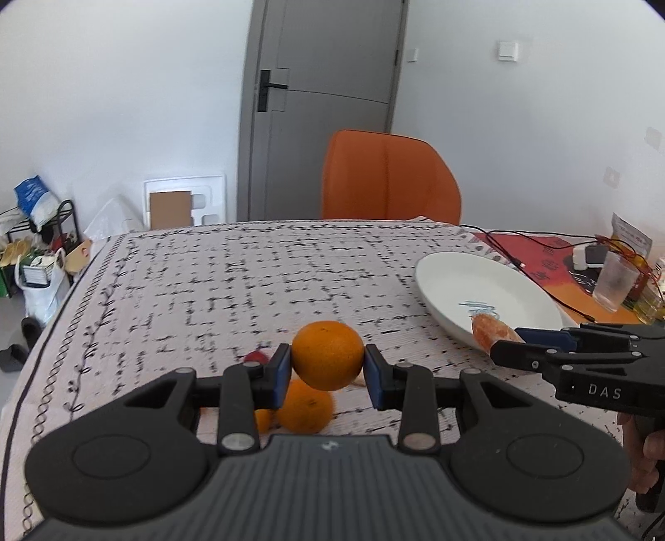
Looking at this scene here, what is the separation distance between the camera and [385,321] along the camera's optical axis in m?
0.329

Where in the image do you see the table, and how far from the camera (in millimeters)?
(233, 275), 372 millimeters

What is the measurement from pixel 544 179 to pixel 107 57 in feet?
6.709

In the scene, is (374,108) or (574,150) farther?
(374,108)

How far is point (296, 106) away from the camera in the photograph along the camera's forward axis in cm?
147.7

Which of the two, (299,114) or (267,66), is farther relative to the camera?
(299,114)

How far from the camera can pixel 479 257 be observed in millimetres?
419

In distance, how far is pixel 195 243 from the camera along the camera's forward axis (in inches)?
16.94

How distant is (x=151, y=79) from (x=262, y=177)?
85.7cm

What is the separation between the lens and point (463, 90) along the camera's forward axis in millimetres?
1101

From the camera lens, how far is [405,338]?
309 mm

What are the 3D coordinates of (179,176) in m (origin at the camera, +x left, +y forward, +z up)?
(0.813, 1.467, 0.546)

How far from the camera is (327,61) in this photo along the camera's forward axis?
1383 mm

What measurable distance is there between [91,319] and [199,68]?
151.0 cm

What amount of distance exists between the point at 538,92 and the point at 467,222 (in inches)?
25.69

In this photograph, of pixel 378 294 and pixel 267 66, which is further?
pixel 267 66

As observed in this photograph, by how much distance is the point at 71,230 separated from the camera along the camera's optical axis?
51.29 inches

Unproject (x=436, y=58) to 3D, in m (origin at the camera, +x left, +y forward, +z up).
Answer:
(-0.537, 1.206, 1.111)
